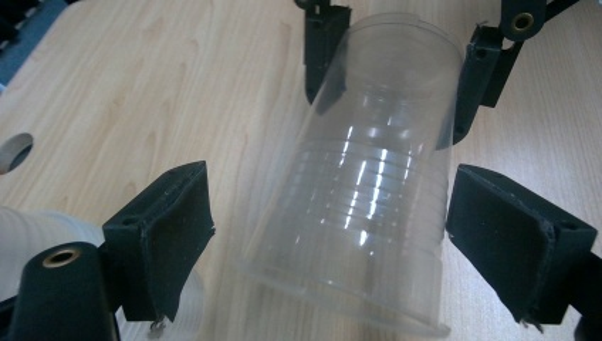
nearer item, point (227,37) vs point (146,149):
point (146,149)
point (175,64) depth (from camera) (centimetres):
31.5
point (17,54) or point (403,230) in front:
point (403,230)
